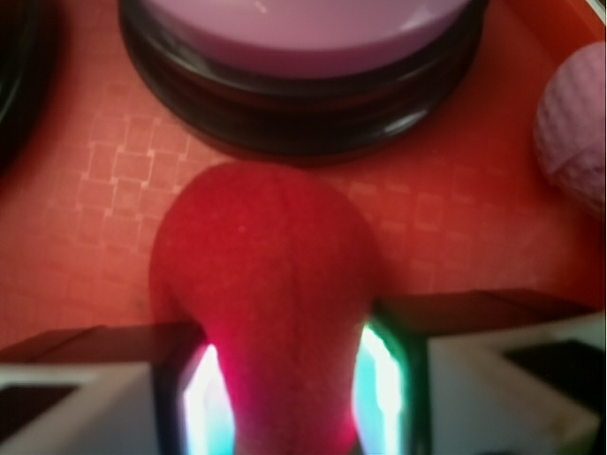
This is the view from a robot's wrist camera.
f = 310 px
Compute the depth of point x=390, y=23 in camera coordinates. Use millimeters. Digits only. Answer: 49
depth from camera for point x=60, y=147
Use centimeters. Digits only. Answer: 7.6
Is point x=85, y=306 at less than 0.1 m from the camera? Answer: Yep.
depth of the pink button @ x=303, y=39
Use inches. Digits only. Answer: 1.9
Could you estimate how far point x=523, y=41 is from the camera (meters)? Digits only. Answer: 0.079
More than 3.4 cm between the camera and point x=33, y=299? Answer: Yep.
